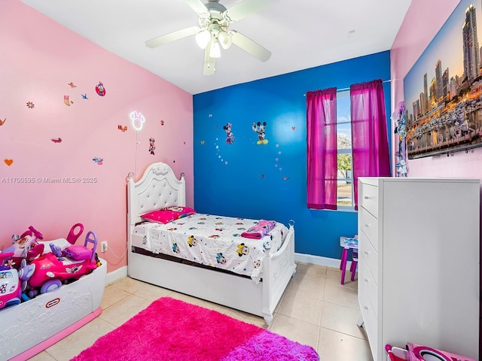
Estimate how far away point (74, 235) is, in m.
2.094
